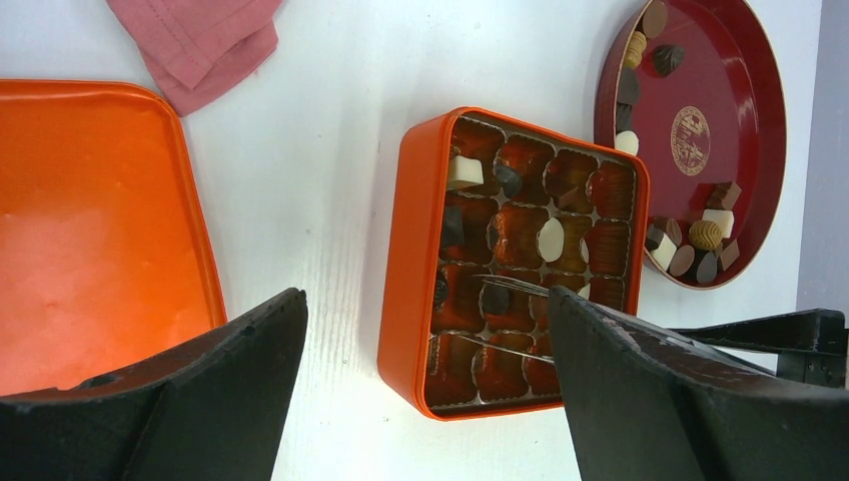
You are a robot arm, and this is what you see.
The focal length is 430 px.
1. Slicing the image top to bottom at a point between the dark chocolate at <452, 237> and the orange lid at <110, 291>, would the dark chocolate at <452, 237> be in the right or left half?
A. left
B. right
B
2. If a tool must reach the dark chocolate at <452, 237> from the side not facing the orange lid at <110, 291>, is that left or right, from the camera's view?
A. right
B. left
A
